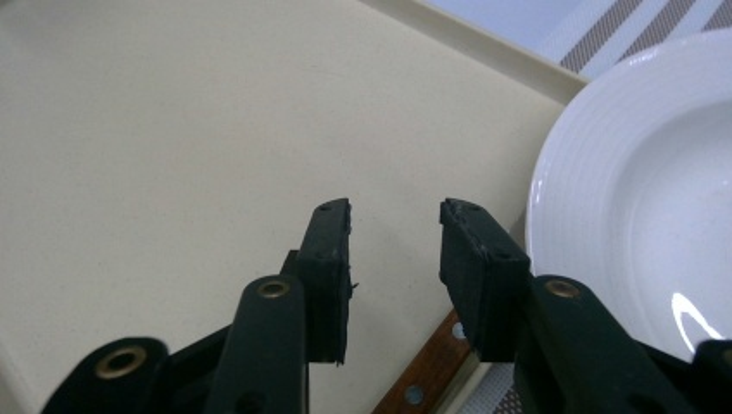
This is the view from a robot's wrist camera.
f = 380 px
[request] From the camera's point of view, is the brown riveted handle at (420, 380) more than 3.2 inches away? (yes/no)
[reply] Yes.
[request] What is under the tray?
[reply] The tray is on a striped surface in white, grey-brown and pale blue.
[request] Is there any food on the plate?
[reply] No, the part of the plate in view is empty.
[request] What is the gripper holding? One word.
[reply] Nothing
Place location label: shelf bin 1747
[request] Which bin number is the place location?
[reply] Bin 1747
